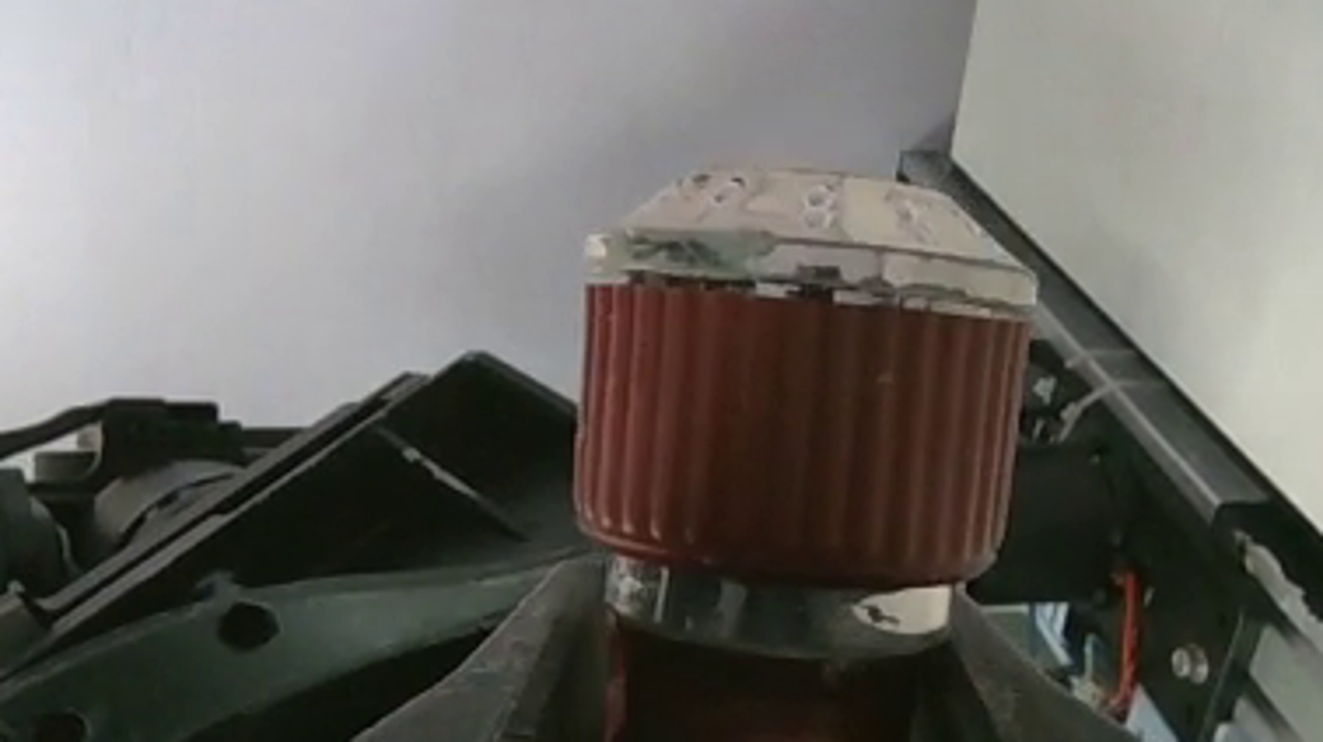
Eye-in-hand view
Question: What's the actual width across the ribbed knob? I need it in m.
Answer: 0.04

Question: How far does the ribbed knob lie from the point of view of this shot? I need it in m.
Answer: 0.12

